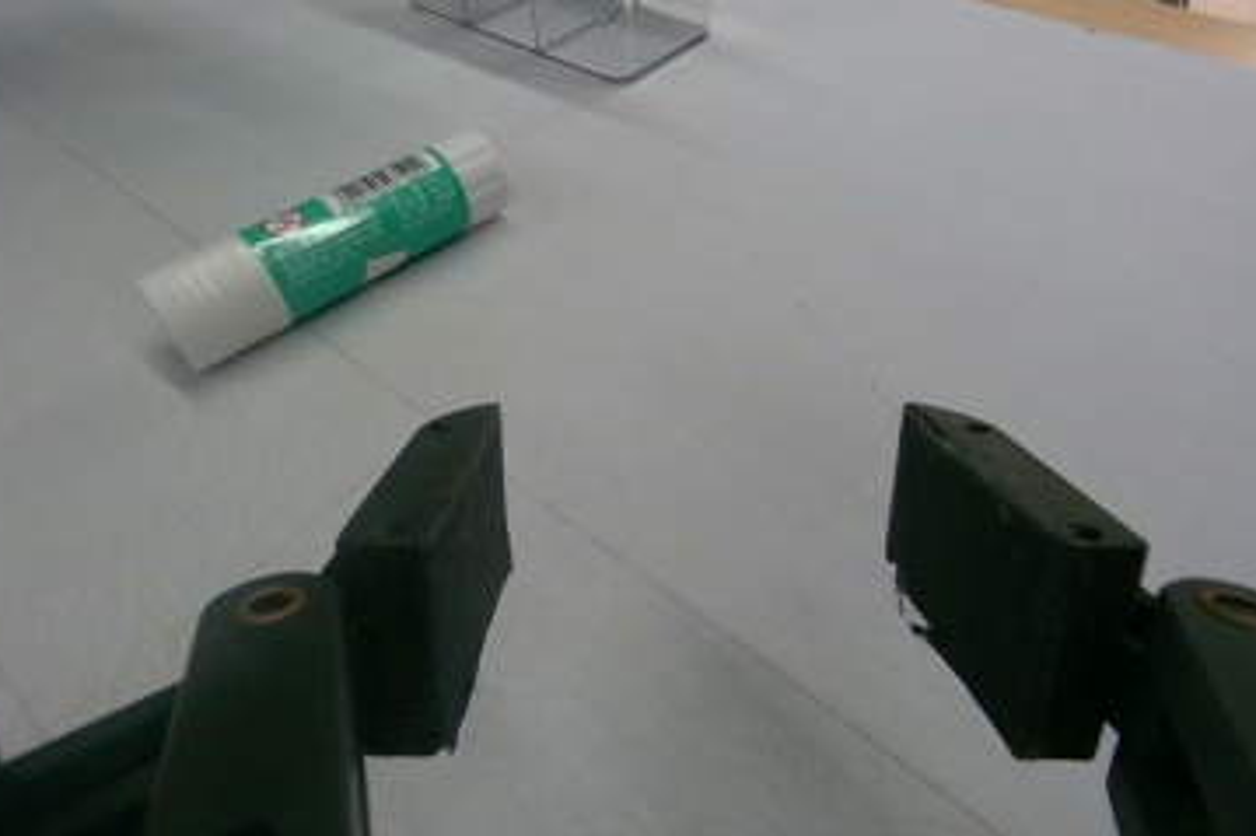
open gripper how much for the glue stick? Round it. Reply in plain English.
Just about 1 inch.
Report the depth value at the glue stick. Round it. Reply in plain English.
7 inches from the camera.
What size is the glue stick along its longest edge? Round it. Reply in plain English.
4 inches or so.
